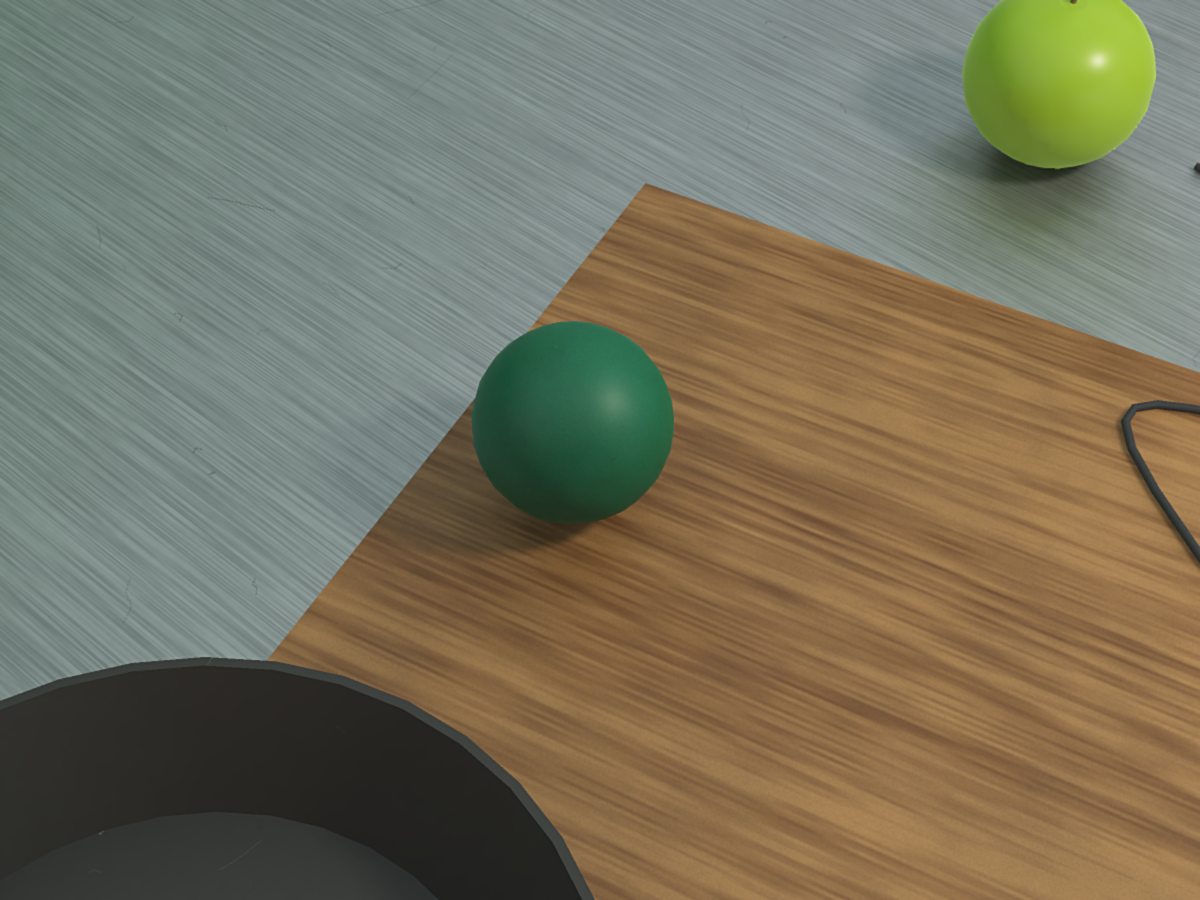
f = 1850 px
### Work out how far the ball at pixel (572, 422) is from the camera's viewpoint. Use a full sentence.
The picture puts the ball at pixel (572, 422) at a depth of 576mm.

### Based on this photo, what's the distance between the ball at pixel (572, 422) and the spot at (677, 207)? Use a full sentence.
The ball at pixel (572, 422) and the spot at (677, 207) are 181mm apart.

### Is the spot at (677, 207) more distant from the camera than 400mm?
yes

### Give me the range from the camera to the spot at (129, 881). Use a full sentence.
From the lens, the spot at (129, 881) is about 533mm away.

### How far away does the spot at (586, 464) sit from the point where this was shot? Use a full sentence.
The spot at (586, 464) is at a depth of 580mm.

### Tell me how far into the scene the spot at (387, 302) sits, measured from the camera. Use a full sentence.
The spot at (387, 302) lies at roughly 697mm from the camera.

